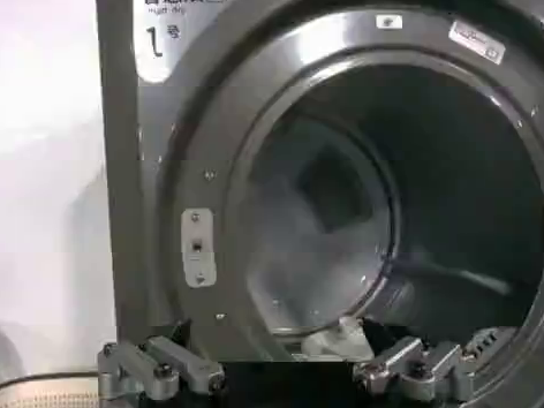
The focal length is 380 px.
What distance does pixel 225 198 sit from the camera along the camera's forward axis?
0.530 feet

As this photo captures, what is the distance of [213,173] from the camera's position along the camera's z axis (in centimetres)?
16.1

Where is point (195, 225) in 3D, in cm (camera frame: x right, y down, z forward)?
(-3.2, 0.9, 15.9)

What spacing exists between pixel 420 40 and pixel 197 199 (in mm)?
126

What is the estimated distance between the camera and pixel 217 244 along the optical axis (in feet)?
0.524

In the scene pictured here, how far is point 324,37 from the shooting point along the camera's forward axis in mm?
172

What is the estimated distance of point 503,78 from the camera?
187mm

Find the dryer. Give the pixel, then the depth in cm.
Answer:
(266, 62), 16.7 cm

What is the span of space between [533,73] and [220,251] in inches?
6.76

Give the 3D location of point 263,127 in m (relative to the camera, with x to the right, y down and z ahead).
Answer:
(-0.004, -0.033, 0.166)

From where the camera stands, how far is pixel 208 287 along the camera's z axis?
0.160 metres

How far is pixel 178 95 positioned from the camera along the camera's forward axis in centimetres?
15.4

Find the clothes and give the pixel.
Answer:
(339,339)

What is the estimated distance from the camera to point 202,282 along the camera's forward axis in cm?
16.0
